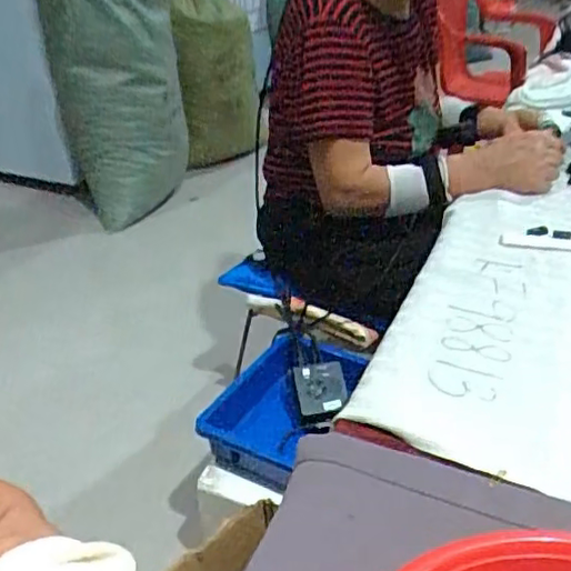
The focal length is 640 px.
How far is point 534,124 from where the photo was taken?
971 mm

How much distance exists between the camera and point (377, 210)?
37.56 inches

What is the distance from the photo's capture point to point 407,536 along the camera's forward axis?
42.0cm

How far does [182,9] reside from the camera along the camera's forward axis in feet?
7.08

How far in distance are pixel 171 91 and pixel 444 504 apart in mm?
1669

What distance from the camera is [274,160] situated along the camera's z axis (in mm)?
1001

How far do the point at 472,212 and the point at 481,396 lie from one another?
0.36 metres

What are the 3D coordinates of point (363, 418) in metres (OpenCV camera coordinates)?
(0.060, 0.102, 0.496)

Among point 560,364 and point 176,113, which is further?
point 176,113

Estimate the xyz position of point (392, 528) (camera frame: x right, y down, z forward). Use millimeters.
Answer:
(70, 159, 423)

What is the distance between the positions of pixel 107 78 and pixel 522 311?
162.0 cm

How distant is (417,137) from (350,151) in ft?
0.65

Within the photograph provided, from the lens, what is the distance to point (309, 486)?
444mm

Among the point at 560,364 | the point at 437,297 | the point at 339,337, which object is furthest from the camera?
the point at 339,337

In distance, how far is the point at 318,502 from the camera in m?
0.44

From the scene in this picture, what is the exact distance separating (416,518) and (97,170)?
6.101ft

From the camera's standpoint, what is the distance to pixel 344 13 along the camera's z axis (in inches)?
31.78

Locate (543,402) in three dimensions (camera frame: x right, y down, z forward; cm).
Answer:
(20.2, 9.2, 50.6)

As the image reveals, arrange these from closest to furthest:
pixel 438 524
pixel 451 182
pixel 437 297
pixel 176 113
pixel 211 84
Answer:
pixel 438 524 < pixel 437 297 < pixel 451 182 < pixel 176 113 < pixel 211 84

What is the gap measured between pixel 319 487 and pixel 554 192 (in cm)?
61.2

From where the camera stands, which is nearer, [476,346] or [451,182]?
[476,346]

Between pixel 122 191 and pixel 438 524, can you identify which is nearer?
pixel 438 524

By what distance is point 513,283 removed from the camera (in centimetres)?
66.7
